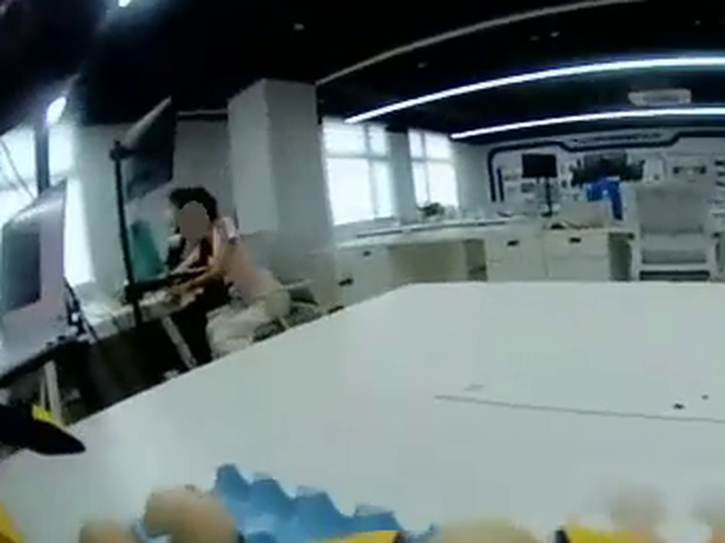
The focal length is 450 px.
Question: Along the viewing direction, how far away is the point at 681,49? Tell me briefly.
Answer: About 327.9 cm.

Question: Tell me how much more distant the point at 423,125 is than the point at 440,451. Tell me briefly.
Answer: Around 520.1 cm deeper.

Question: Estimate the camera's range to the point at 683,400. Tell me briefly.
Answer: Around 22.9 cm.

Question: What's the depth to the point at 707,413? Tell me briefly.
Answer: Roughly 20.9 cm.

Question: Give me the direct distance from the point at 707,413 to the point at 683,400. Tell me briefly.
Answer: Close to 2.1 cm.

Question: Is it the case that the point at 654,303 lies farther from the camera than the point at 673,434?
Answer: Yep.

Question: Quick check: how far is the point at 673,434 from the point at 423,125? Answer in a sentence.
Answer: It's about 560.8 cm.

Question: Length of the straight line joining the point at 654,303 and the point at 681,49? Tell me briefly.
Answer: Somewhere around 464.8 cm.

